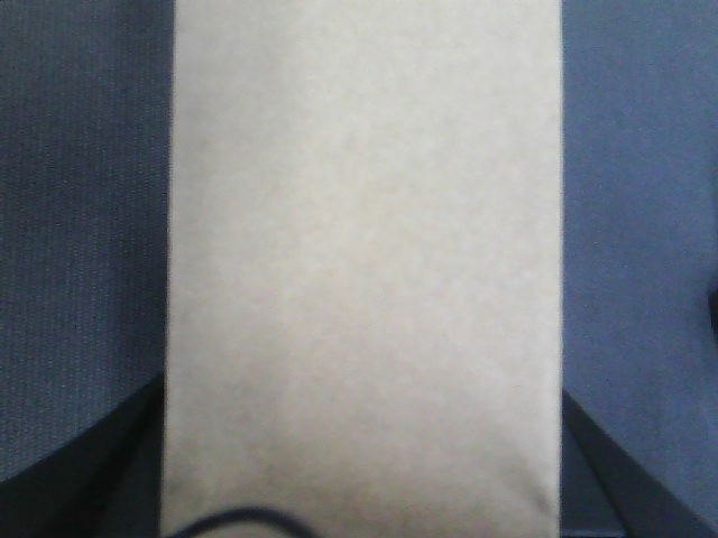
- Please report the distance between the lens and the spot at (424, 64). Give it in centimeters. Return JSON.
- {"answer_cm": 8.0}
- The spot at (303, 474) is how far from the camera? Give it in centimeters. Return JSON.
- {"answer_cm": 7.3}
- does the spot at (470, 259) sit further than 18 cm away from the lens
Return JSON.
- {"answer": false}
